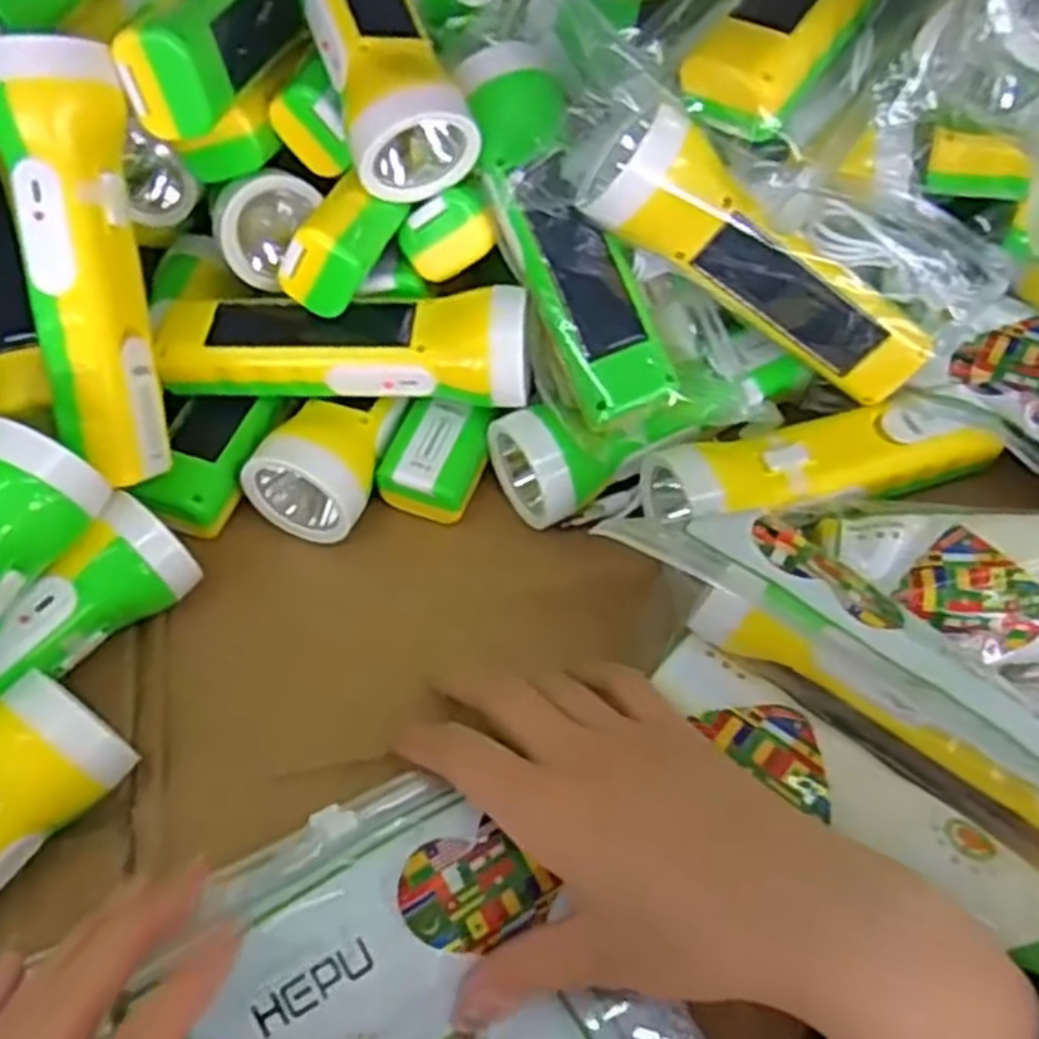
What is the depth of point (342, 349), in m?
0.386
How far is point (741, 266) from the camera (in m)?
0.369
